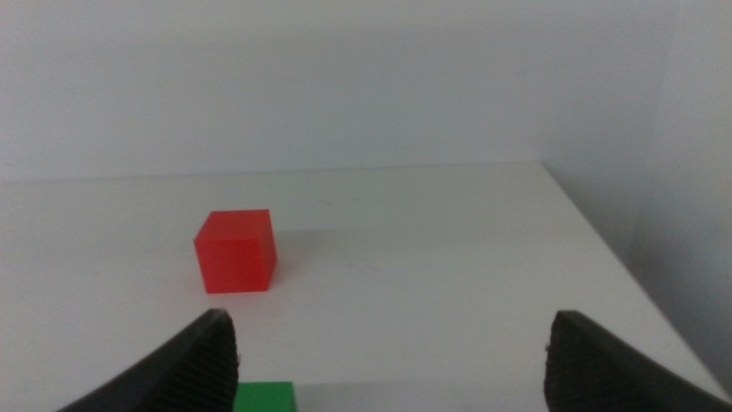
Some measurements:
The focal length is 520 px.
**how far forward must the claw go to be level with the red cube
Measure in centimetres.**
27.3 centimeters

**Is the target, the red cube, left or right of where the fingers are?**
left

